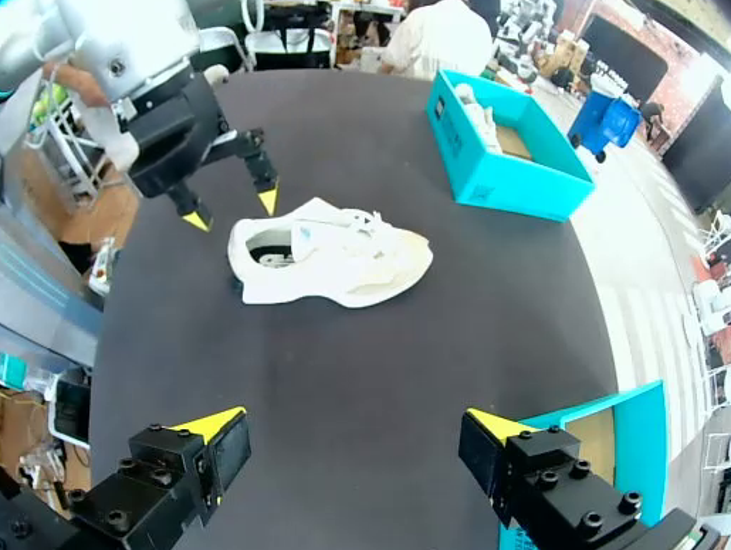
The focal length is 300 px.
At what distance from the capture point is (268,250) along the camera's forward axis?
1.346 ft

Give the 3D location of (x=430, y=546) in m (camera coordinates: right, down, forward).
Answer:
(0.096, 0.368, 0.277)

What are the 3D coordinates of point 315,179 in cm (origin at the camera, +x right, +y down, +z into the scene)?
(-9.2, -18.2, 54.3)

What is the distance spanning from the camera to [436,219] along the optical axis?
53.4cm

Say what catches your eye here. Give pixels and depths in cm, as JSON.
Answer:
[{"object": "shoe", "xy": [330, 255], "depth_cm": 35.2}]

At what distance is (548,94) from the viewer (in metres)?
3.136

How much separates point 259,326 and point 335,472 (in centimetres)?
22.7

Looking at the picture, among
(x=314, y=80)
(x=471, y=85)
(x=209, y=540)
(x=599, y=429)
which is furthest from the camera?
(x=314, y=80)

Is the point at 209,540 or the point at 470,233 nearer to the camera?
the point at 209,540

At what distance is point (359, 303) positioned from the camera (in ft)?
1.380

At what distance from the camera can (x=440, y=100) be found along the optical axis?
615 mm

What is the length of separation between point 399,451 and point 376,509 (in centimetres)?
8.8

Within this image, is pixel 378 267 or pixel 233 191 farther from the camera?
pixel 233 191

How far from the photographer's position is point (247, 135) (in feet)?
0.795

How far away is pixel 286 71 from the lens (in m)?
0.777

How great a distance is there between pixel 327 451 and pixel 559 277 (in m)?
0.535

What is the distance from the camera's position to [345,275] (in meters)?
0.383

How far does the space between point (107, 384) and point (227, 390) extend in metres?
0.225
